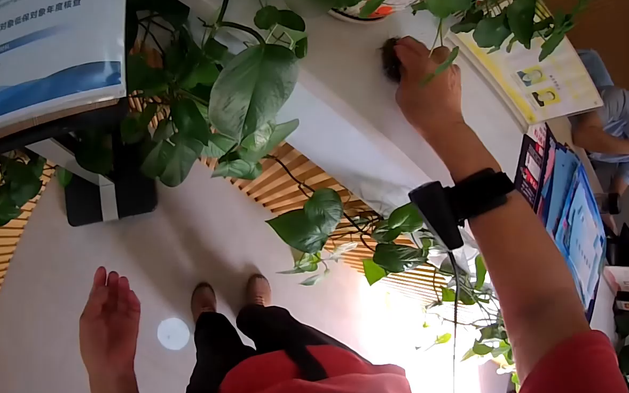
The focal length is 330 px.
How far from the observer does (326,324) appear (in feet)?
4.050

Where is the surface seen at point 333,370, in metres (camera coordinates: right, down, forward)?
(0.020, 0.191, 0.328)

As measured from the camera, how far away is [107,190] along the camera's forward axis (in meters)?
0.961

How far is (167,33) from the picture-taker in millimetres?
401

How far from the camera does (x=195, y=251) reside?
112.3 centimetres

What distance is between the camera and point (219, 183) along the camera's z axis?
3.738 feet

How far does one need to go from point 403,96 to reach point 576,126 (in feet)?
3.303

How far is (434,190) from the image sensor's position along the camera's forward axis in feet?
0.989

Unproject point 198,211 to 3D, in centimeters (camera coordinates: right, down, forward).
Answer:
(-41.1, 4.6, 112.1)

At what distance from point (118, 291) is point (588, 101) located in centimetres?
67.4

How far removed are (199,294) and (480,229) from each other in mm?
986

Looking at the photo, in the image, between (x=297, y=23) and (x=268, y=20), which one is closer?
(x=268, y=20)

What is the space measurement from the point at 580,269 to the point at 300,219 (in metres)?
0.561

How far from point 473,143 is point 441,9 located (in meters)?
0.154

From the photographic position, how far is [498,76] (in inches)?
16.50

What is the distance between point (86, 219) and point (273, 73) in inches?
40.03

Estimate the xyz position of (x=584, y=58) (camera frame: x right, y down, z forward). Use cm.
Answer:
(113.0, -63.6, 95.8)

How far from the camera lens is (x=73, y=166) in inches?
33.97

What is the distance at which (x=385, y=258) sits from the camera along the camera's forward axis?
56.9 cm
